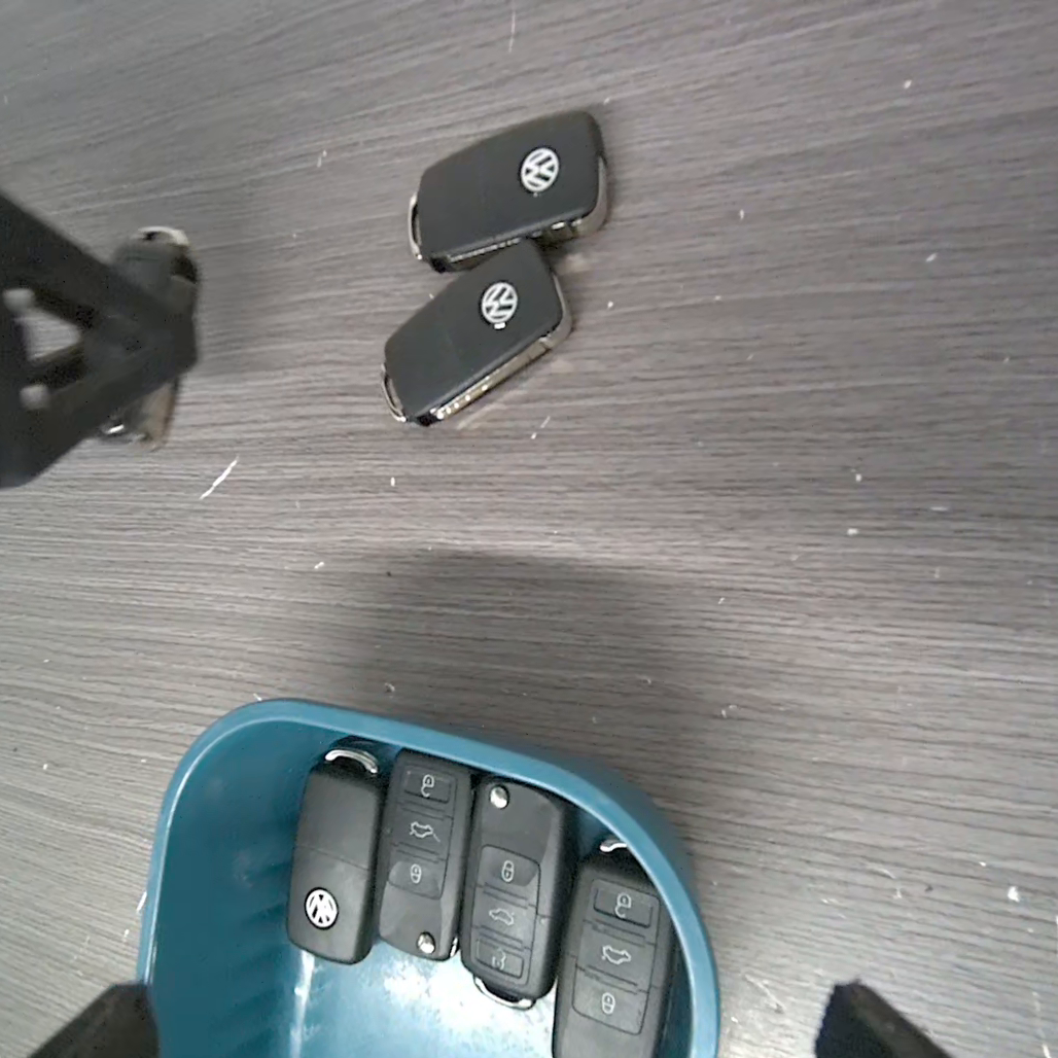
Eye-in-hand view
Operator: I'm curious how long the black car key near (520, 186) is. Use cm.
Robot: 6.8 cm
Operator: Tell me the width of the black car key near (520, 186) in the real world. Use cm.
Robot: 3.5 cm
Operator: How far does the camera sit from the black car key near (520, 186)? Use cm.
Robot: 22.3 cm
